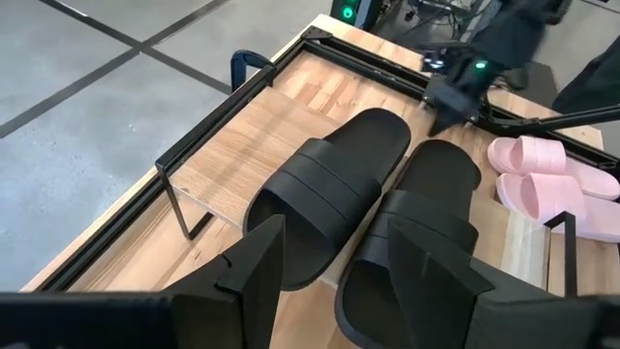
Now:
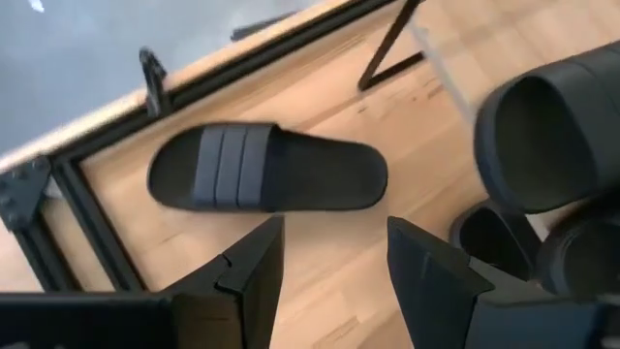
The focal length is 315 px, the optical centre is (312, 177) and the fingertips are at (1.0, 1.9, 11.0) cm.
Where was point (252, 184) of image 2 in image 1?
out of view
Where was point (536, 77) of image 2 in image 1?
[266, 189]
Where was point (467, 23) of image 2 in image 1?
[216, 170]
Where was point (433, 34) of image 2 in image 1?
[193, 190]
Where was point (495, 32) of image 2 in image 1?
[239, 165]
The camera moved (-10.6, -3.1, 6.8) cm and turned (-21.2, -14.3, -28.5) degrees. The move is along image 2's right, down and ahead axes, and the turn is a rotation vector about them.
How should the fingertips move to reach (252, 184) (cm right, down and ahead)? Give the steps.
Match in image 1: out of view, so can't triangulate
Depth ≈ 30.3 cm
Right of the camera = (x - centre x) · depth / focal length = (252 - 312) · 30.3 / 315 = -5.8 cm
Down from the camera = (y - centre y) · depth / focal length = (184 - 177) · 30.3 / 315 = 0.7 cm
From the fingertips = (right, down, depth) - fingertips = (-5.8, 0.7, 30.3) - (1.0, 1.9, 11.0) = (-6.8, -1.2, 19.3) cm
Between the fingers? no
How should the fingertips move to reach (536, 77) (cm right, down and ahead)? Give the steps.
Match in image 1: (266, 189)
Lens distortion: small
Without the rotation = (266, 189) rotated by (21.2, 14.3, 28.5) degrees = (372, 68)
Disparity in x = 372 - 536 = -164 px
Pixels from centre = 372 - 312 = 60 px
Depth = (focal length · move right - pixels from centre · move ahead) / disparity = (315 · (-10.6) - 60 · 6.8) / (-164) = (-3339 - 408) / (-164) = -3747 / (-164) = 22.8 cm
Right of the camera ≈ 16.4 cm
Down from the camera ≈ -7.4 cm
From the fingertips = (right, down, depth) - fingertips = (16.4, -7.4, 22.8) - (1.0, 1.9, 11.0) = (15.4, -9.3, 11.8) cm
Between the fingers? no
